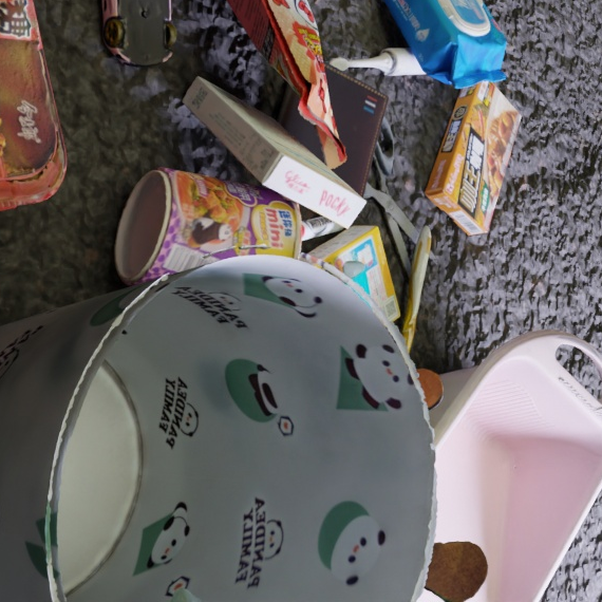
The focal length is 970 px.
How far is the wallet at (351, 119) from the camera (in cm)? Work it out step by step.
Edge pixels: (285, 92), (370, 167)
Real size: about 9.6 cm
Size in pixels = sqrt((370 - 285)^2 + (167 - 92)^2) = 113 px
Depth = focal length * real size / size in pixels = 970 * 9.6 / 113 = 82.4 cm
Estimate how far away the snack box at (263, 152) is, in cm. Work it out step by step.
Edge pixels: (189, 86), (351, 226)
Real size: about 15.7 cm
Size in pixels = sqrt((351 - 189)^2 + (226 - 86)^2) = 214 px
Depth = focal length * real size / size in pixels = 970 * 15.7 / 214 = 71.2 cm
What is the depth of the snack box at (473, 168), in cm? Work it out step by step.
Edge pixels: (497, 85), (453, 220)
Real size: about 14.3 cm
Size in pixels = sqrt((497 - 453)^2 + (220 - 85)^2) = 142 px
Depth = focal length * real size / size in pixels = 970 * 14.3 / 142 = 97.7 cm
